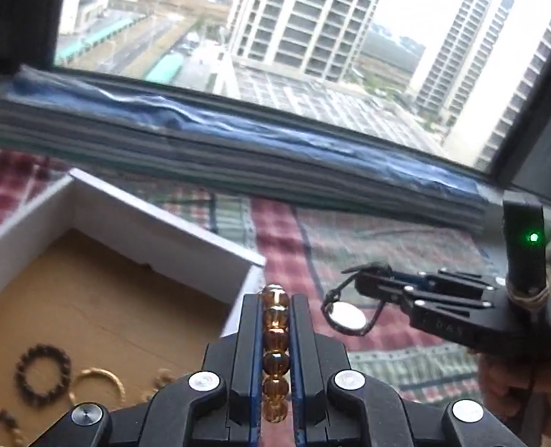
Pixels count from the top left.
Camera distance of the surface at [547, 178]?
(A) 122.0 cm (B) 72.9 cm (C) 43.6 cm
A
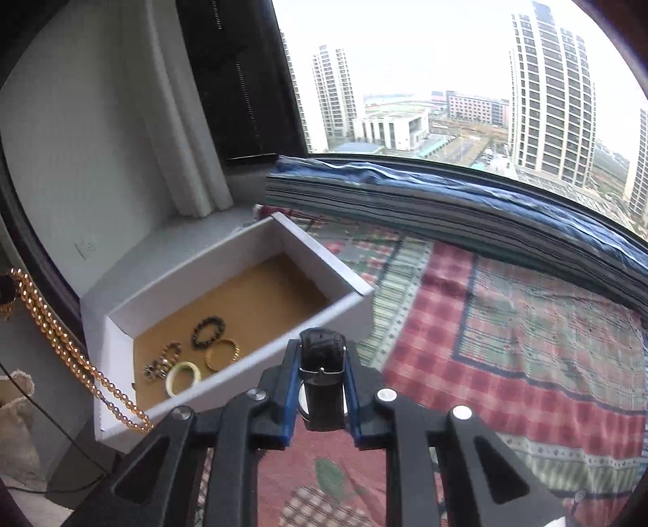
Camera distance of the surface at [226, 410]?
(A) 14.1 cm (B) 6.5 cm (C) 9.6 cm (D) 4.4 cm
B
